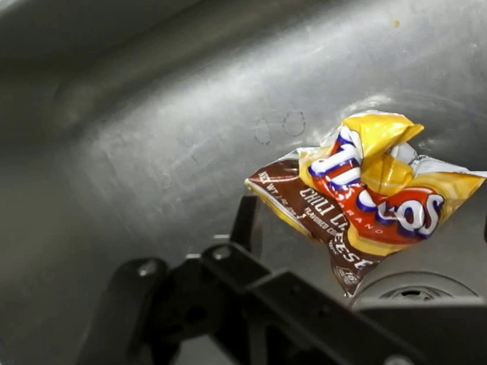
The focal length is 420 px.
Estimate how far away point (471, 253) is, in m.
0.289
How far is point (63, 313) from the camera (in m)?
0.250
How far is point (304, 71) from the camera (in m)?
0.280
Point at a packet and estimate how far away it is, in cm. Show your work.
Position in the image: (366, 195)
Edge pixels: (329, 136), (423, 239)
Span in pixels = sqrt((423 - 329)^2 + (239 - 136)^2) = 139 px
Real span ≈ 7.8 cm
Depth = focal length * real span / span in pixels = 420 * 7.8 / 139 = 23.6 cm
